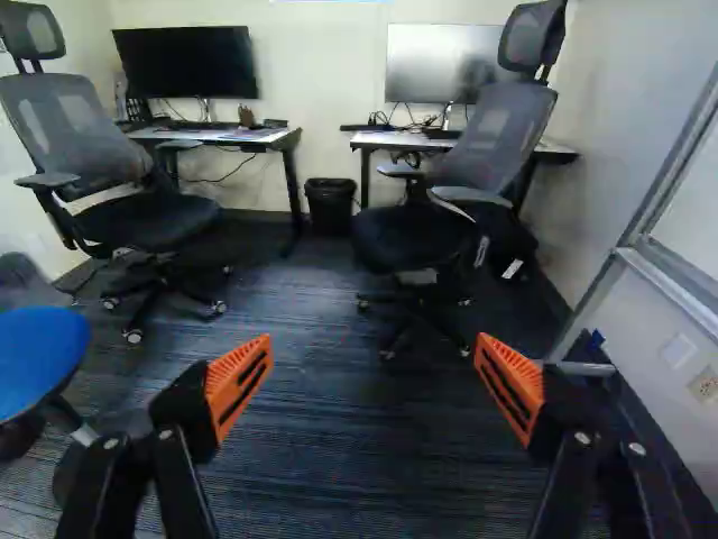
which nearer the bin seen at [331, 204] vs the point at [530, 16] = The point at [530, 16]
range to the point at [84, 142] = 42.2in
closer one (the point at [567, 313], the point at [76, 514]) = The point at [76, 514]
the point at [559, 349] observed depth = 40.6in
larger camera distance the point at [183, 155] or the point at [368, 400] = The point at [183, 155]
